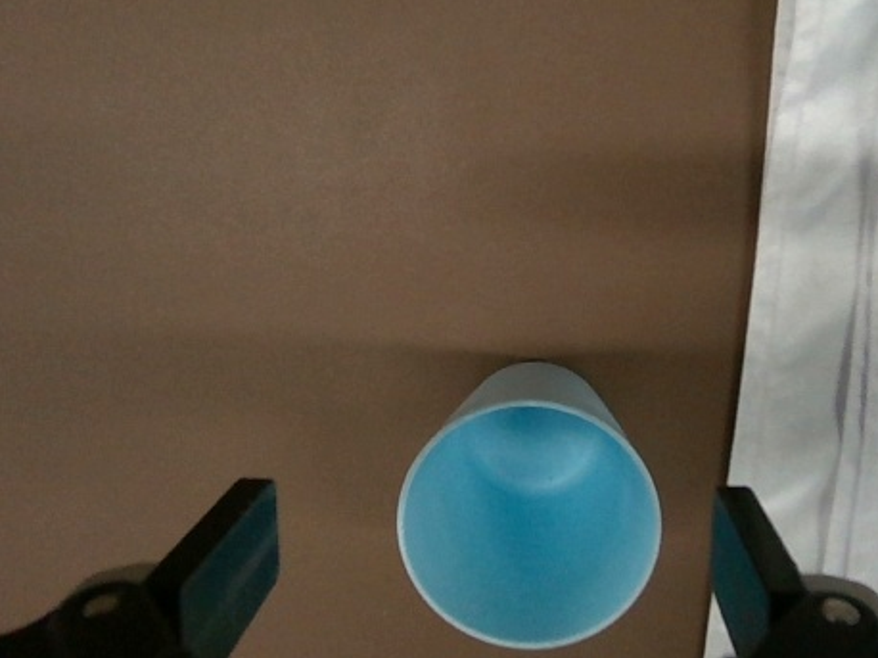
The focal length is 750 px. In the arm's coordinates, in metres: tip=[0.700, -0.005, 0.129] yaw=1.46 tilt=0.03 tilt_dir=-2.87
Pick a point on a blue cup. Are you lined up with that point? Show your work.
Blue cup: pixel (531, 528)
Going straight down, the gripper lands at: (520, 375)
Offset right in the picture ≈ 0.003 m
Offset up in the picture ≈ -0.054 m
Picture right, in the arm's axes = (cos(yaw), sin(yaw)) = (cos(1.46), sin(1.46)) = (0.111, 0.994)
Picture up, in the arm's axes = (-sin(yaw), cos(yaw)) = (-0.994, 0.111)
Move = offset right × picture right + offset up × picture up = 0.003 × (0.111, 0.994) + (-0.054) × (-0.994, 0.111) = (0.054, -0.003) m
Target = tip + move = (0.700, -0.005) + (0.054, -0.003) = (0.754, -0.008) m
Length of the move = √(0.054² + (-0.003)²) = 0.054 m
Lined up (within 0.02 m)? 0.054 ≥ 0.02, so no
